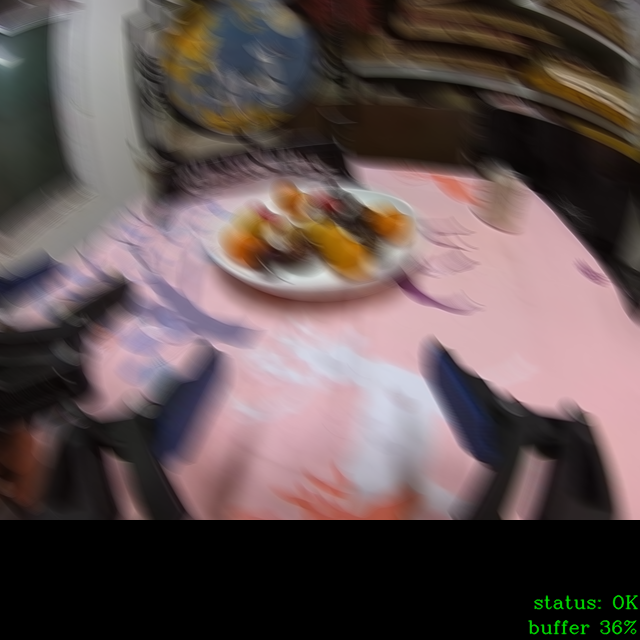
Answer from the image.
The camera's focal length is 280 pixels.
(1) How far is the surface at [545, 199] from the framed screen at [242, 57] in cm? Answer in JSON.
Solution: {"answer_cm": 122.2}
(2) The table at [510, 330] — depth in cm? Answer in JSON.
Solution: {"answer_cm": 20.3}
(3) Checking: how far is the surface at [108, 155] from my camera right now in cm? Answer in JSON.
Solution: {"answer_cm": 97.0}
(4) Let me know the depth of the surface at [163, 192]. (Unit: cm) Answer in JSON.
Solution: {"answer_cm": 45.7}
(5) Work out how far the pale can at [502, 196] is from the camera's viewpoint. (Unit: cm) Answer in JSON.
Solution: {"answer_cm": 33.6}
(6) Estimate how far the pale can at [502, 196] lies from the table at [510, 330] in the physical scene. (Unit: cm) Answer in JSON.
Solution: {"answer_cm": 22.7}
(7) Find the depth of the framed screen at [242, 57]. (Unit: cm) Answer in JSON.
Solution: {"answer_cm": 37.9}
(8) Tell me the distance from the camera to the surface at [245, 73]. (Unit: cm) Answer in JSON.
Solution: {"answer_cm": 39.8}
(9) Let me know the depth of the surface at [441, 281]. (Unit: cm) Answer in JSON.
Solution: {"answer_cm": 27.0}
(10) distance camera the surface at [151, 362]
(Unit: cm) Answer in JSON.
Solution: {"answer_cm": 20.1}
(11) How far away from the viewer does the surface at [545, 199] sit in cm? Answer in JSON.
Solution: {"answer_cm": 87.7}
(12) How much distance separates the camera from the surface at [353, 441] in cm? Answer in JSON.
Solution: {"answer_cm": 14.7}
